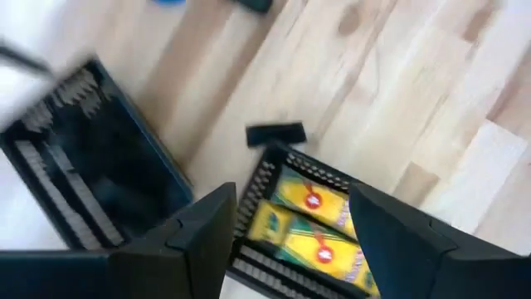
Question: How far from the tips of my gripper is the black clip at x=275, y=132? [inches] Format: JSON
Answer: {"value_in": 5.7}

